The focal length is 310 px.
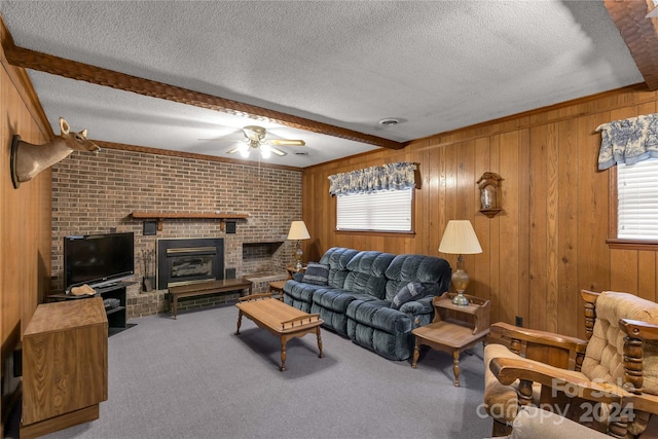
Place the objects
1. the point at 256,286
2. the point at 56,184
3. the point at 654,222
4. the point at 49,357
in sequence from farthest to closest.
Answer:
the point at 256,286
the point at 56,184
the point at 654,222
the point at 49,357

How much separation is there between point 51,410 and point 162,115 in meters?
2.63

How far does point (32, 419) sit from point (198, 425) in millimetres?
1031

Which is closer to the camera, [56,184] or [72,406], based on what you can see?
[72,406]

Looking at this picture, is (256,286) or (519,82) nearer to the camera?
(519,82)

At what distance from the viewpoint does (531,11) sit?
1633mm

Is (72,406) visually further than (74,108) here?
No

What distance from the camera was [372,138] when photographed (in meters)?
4.02

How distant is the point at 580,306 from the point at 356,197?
325cm

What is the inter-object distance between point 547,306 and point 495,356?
143 centimetres

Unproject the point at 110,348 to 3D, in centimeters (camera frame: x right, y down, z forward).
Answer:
(-240, 141, 344)

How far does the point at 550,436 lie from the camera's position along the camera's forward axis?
0.95 m

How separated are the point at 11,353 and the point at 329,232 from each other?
4.30 m

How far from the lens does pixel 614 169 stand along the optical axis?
264cm

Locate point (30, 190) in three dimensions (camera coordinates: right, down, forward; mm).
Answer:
(-2619, -252, 2744)

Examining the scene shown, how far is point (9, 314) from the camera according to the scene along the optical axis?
6.98 feet

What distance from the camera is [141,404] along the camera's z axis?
238 centimetres

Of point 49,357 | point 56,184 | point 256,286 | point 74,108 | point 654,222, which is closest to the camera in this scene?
point 49,357

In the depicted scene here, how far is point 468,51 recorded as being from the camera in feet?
6.63

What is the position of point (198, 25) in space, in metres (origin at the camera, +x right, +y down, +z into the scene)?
(-0.73, -1.08, 1.75)

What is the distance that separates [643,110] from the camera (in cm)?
253

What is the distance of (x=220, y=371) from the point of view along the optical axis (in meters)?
2.89

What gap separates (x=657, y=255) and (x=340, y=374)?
271 centimetres
